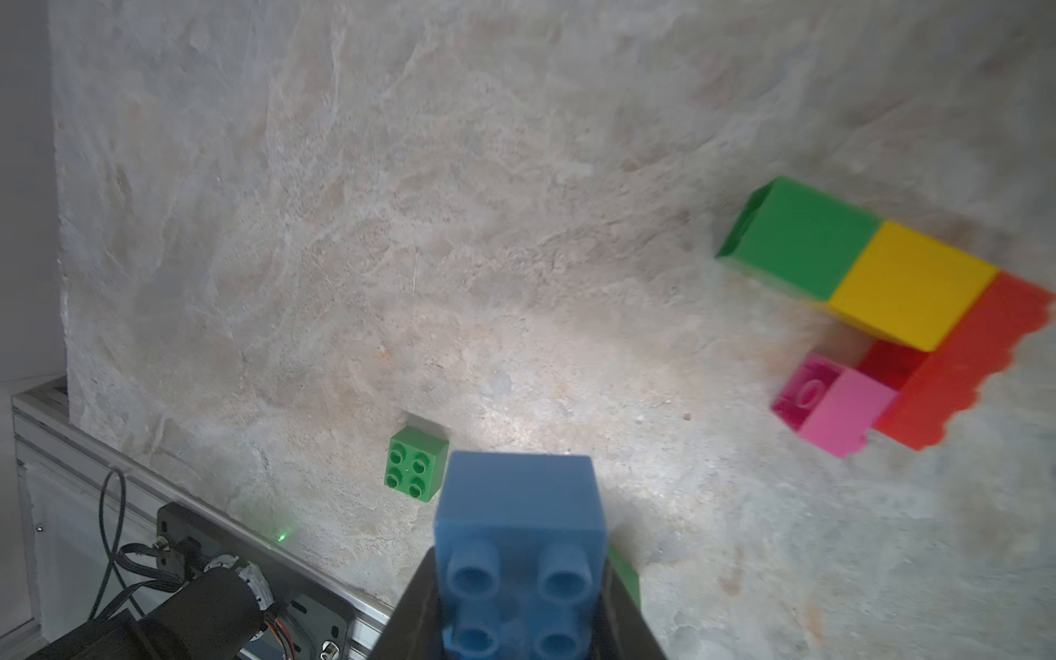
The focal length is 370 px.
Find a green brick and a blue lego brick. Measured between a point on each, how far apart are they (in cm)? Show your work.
Green brick: at (797, 239), depth ≈ 14.5 cm
Blue lego brick: at (518, 528), depth ≈ 6.9 cm
Offset across the image ≈ 13.1 cm
Depth offset = 14.5 − 6.9 = 7.6 cm
Straight-line distance = √(offset across the image² + depth offset²) = √(13.1² + 7.6²) = 15.1 cm
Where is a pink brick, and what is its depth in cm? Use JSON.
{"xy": [830, 402], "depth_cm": 15.3}
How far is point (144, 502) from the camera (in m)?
0.354
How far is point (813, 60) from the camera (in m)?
0.159
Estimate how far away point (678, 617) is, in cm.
22.1
